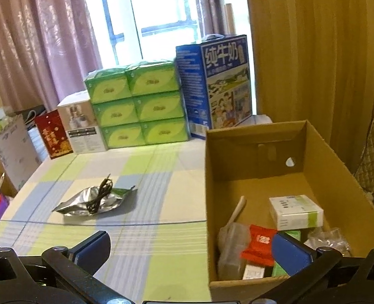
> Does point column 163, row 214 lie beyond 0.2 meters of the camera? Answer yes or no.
Yes
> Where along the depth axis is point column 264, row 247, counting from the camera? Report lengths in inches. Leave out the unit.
12.3
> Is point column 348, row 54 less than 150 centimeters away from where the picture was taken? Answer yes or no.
Yes
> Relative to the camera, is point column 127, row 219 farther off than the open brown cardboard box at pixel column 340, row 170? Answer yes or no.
Yes
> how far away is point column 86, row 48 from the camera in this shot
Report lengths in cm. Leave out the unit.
148.9
